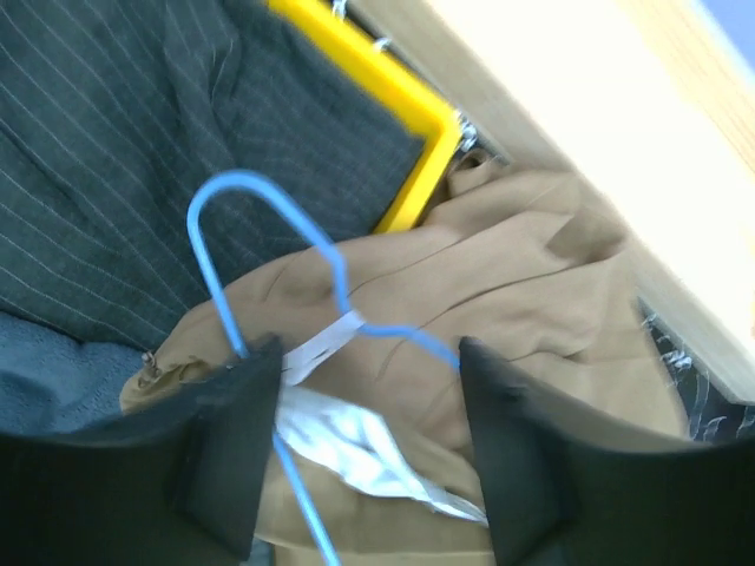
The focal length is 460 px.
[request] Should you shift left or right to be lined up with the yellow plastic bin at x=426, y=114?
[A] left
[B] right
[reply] B
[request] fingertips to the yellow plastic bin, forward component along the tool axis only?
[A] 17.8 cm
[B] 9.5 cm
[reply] A
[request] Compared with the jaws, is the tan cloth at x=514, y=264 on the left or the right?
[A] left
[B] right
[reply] B
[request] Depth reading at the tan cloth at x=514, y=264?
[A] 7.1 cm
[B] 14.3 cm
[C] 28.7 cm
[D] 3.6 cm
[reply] C
